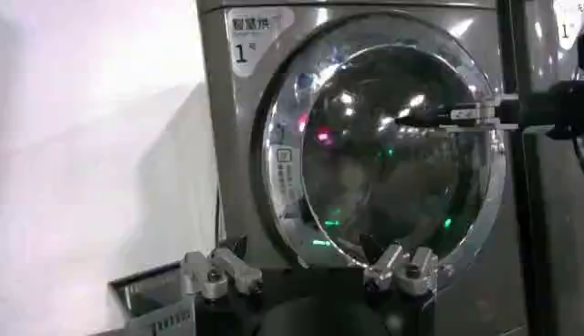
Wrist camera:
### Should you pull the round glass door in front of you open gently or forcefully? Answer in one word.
Gently

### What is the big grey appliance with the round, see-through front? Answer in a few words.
A front-loading laundry machine

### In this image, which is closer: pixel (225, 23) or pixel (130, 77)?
Pixel (225, 23)

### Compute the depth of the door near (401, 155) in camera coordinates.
0.638 m

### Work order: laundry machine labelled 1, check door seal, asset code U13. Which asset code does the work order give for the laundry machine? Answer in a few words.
Asset code U13

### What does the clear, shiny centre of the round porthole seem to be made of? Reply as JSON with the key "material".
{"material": "glass or clear plastic"}

